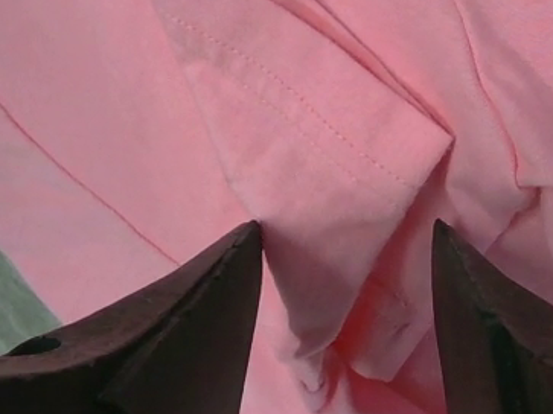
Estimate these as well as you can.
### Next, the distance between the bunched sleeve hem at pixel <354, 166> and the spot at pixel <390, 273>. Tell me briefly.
About 3.2 cm, straight-line.

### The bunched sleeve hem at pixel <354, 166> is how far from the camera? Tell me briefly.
The bunched sleeve hem at pixel <354, 166> sits about 14.7 cm away.

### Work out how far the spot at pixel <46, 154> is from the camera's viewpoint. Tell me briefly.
The spot at pixel <46, 154> sits about 20.9 cm away.

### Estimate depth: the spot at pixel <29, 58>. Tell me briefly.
I'd estimate 20.0 cm.

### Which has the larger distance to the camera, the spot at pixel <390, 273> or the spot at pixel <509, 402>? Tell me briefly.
The spot at pixel <390, 273> is the more distant one.

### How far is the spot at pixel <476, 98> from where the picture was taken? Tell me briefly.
It's 12.8 cm away.

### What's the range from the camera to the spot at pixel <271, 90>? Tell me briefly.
15.7 cm or so.

